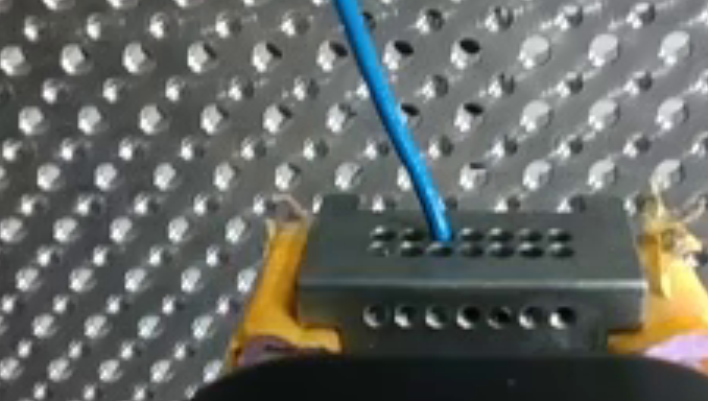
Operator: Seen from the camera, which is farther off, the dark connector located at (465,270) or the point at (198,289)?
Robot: the point at (198,289)
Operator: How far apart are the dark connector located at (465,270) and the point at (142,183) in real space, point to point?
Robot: approximately 233 mm
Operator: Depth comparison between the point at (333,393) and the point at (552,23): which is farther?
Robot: the point at (552,23)
